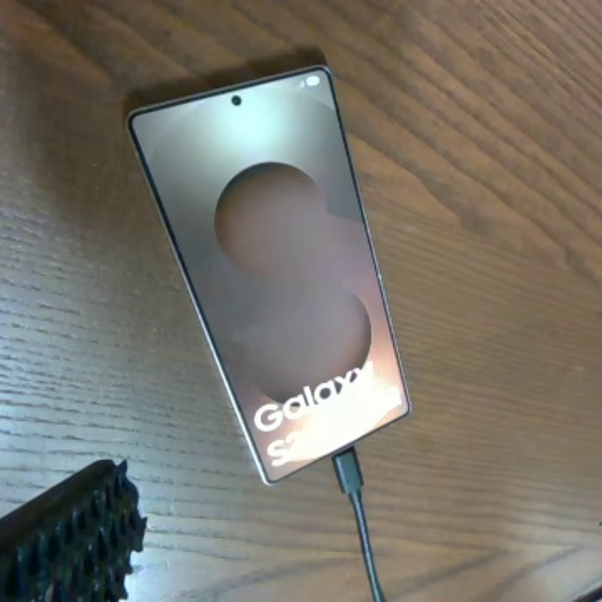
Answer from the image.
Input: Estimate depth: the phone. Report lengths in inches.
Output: Roughly 7.7 in.
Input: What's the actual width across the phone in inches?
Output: Something like 3.0 in.
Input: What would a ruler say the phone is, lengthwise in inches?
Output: 6.2 in, roughly.
